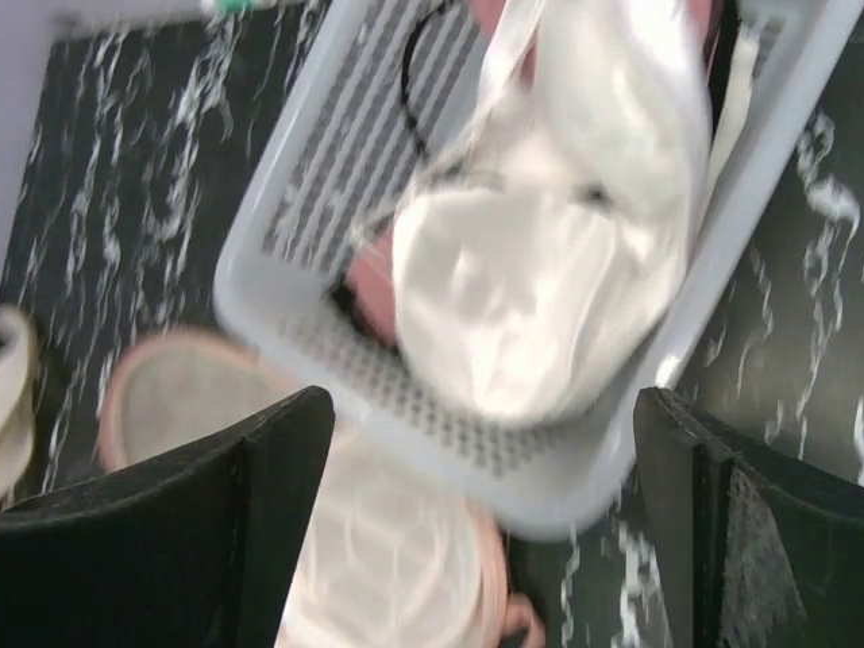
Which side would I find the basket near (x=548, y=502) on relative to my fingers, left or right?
right
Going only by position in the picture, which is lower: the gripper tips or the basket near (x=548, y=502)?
the basket near (x=548, y=502)
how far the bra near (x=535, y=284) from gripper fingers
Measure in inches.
6.6
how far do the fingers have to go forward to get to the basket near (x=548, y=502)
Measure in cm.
2.1
